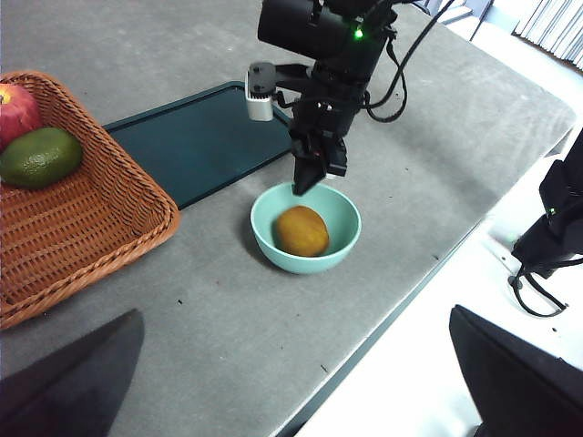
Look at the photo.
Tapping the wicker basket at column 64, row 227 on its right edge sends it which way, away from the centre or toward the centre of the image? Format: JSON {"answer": "away from the centre"}
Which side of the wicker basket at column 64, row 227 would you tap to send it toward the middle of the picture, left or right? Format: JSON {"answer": "left"}
